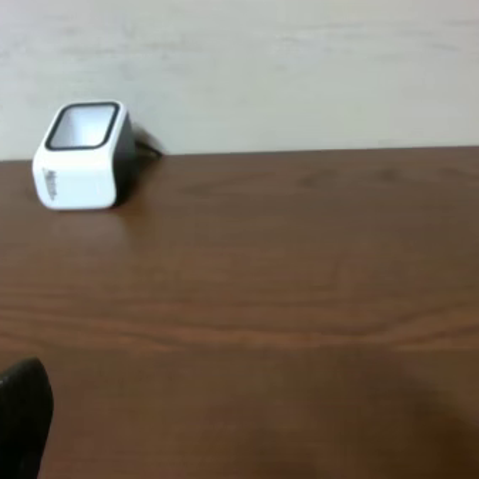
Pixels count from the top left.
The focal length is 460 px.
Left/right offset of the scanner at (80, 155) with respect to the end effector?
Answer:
20.0cm to the left.
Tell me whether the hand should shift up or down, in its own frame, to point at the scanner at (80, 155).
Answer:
Down.
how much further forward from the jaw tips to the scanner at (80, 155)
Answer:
38.6cm.
